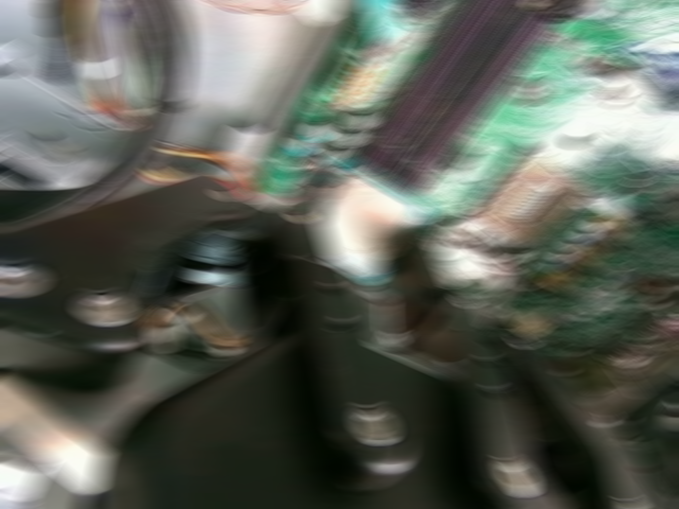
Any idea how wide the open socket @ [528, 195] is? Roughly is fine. 0.04 m
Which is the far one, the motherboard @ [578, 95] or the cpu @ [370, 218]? the motherboard
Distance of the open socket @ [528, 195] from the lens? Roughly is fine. 0.21 m
